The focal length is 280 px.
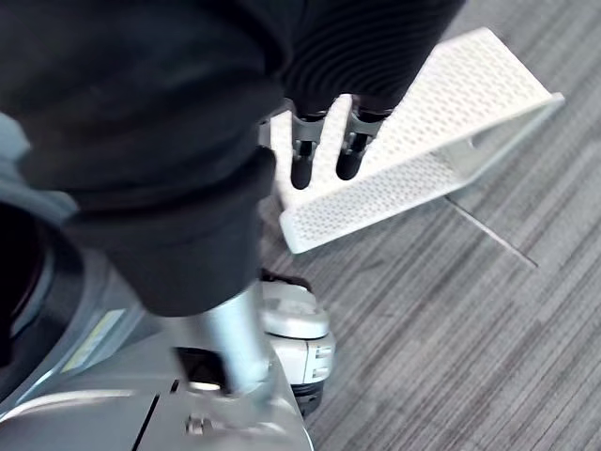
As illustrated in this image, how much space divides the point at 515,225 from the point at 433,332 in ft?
0.895

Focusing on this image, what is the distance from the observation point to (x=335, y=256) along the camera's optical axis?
587mm

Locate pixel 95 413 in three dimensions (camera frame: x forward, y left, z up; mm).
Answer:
(177, 124, -112)

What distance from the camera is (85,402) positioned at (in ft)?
0.594

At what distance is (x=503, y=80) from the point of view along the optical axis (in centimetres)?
35.9

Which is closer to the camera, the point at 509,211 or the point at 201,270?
the point at 201,270

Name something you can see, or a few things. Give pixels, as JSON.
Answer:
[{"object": "white perforated laundry basket", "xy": [422, 160]}]

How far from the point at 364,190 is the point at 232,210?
52.2 centimetres

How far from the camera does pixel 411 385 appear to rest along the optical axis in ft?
1.813

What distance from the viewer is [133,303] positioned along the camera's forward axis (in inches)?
14.52

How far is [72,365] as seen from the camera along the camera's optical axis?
1.130 feet

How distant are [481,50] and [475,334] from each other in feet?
1.598

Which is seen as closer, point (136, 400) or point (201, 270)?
point (201, 270)

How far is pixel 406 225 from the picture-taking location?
0.587m

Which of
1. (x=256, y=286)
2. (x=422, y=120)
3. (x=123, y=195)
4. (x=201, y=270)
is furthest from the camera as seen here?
(x=422, y=120)

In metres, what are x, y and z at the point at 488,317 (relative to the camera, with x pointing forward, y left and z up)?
(0.561, -0.386, -0.161)

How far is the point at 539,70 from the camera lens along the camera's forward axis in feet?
1.987

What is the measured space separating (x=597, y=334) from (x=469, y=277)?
0.269 m
